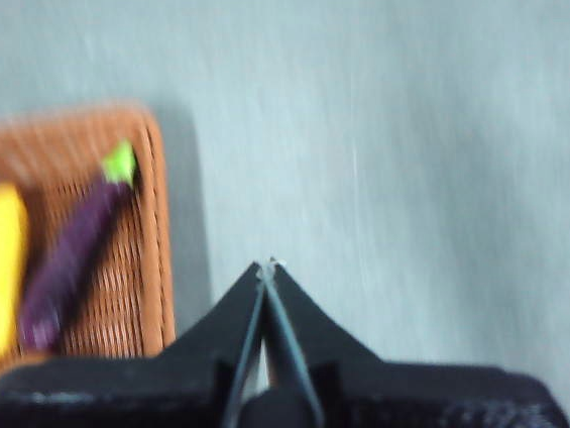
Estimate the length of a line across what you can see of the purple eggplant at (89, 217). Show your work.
Physical size ≈ 17.6 cm
Edges: (27, 348), (126, 140)
Apparent size = √((126 − 27)² + (348 − 140)²) = 230 px
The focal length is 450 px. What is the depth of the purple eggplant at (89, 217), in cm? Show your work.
Depth = focal length × physical size ÷ apparent size = 450 × 17.6 ÷ 230 = 34.4 cm
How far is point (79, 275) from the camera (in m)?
0.35
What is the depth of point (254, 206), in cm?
41.3
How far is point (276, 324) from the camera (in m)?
0.10
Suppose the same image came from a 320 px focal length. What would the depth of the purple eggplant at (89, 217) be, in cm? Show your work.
Depth = focal length × physical size ÷ apparent size = 320 × 17.6 ÷ 230 = 24.5 cm
